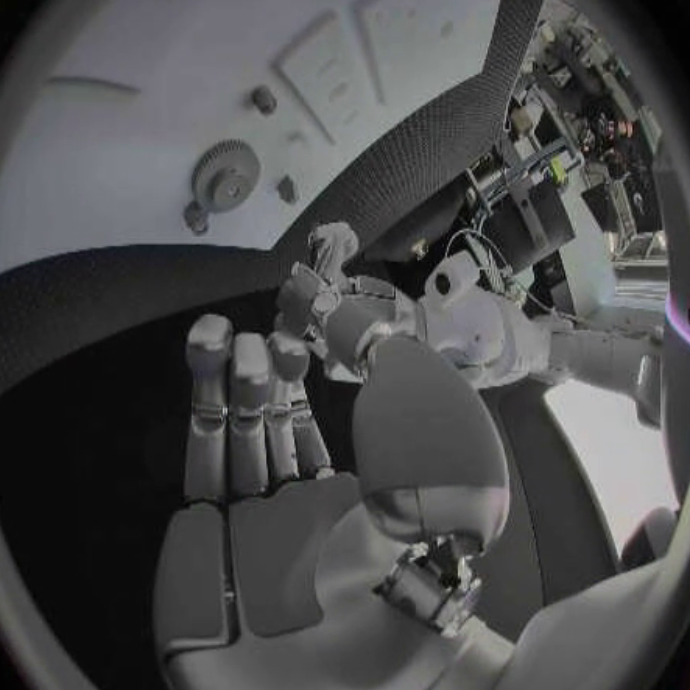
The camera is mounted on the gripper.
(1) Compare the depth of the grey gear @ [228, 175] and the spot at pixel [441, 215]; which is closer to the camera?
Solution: The grey gear @ [228, 175].
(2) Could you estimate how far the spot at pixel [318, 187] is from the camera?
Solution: 251 millimetres.
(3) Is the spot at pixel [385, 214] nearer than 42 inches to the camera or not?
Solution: Yes.
